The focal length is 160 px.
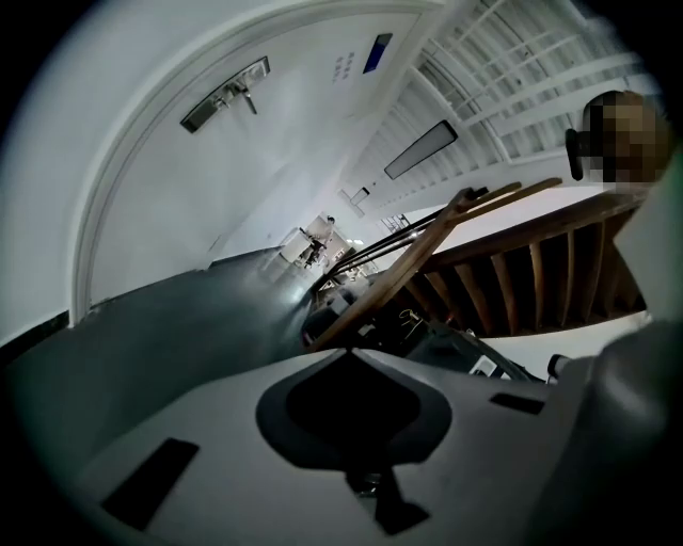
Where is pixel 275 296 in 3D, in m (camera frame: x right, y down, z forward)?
(-0.878, 0.334, 1.934)

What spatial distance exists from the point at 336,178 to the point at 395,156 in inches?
46.29

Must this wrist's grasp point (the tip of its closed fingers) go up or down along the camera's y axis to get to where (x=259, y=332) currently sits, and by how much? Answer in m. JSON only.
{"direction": "down", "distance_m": 0.462}

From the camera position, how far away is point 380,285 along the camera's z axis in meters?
1.335

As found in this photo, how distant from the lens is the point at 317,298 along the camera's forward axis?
307.2cm

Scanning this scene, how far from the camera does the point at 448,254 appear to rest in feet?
3.840

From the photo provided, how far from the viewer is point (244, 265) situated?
1.839 meters

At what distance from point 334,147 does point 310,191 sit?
82.0 cm

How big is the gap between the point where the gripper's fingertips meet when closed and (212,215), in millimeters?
1097

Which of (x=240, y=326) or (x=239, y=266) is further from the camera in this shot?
(x=239, y=266)

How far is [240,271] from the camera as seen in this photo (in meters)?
1.652

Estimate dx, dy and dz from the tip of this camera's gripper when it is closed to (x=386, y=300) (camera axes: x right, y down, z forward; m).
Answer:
(0.347, 0.197, 1.219)

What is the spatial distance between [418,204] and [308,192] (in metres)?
1.731

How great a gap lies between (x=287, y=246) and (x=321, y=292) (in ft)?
4.727

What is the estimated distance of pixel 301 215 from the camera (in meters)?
3.107

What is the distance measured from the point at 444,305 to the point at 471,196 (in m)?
1.158

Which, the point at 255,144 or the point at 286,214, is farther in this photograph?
the point at 286,214

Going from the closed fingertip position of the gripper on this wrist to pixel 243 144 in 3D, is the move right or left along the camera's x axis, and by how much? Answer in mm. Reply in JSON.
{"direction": "left", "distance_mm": 467}

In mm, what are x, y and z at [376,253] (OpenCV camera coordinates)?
(456, -258, 2320)

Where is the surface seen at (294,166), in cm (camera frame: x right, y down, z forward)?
(-41.5, -84.8, 114.4)

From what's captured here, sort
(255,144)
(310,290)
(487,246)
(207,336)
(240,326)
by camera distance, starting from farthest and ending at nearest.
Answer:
(310,290) → (240,326) → (487,246) → (207,336) → (255,144)

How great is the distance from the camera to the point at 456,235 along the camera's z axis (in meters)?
1.244

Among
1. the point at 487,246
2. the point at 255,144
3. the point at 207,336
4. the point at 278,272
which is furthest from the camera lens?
the point at 278,272

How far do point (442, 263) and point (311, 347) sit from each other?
136.1cm

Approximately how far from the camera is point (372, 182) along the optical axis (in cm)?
311.9

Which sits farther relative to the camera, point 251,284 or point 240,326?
point 251,284

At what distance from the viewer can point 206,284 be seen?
103.6 cm
